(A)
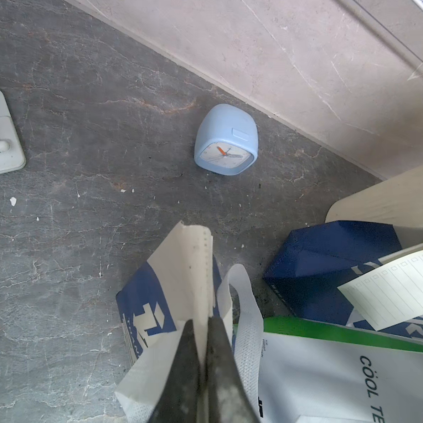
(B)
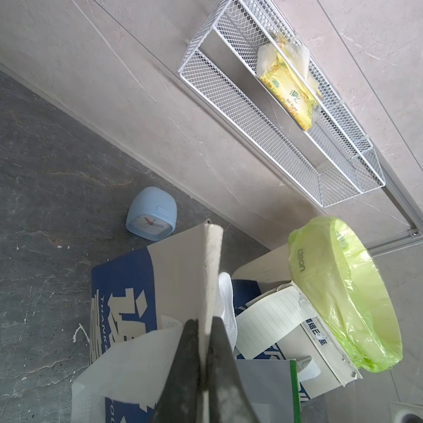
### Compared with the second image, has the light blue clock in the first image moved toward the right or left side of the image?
right

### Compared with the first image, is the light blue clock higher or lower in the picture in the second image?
lower

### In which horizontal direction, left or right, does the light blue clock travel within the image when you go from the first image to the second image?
left

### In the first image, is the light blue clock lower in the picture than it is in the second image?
no

